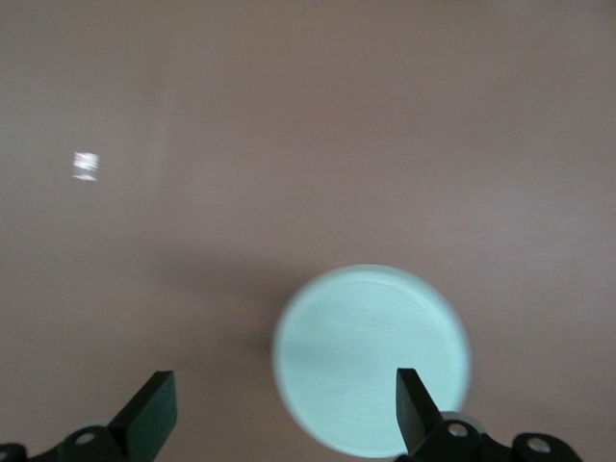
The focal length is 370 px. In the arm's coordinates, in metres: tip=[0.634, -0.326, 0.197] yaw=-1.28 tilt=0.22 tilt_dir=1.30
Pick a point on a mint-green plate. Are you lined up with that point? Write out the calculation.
Mint-green plate: pixel (364, 321)
Going straight down, the gripper lands at: (338, 308)
Offset right in the image ≈ 0.024 m
Offset up in the image ≈ -0.011 m
Image right, in the arm's axes = (cos(yaw), sin(yaw)) = (cos(-1.28), sin(-1.28)) = (0.287, -0.958)
Image up, in the arm's axes = (-sin(yaw), cos(yaw)) = (0.958, 0.287)
Move = offset right · image right + offset up · image up = 0.024 · (0.287, -0.958) + (-0.011) · (0.958, 0.287) = (-0.004, -0.026) m
Goal = tip + move = (0.634, -0.326) + (-0.004, -0.026) = (0.630, -0.352) m
Distance to move = √((-0.004)² + (-0.026)²) = 0.026 m
Lined up (within 0.02 m)? 0.026 ≥ 0.02, so no
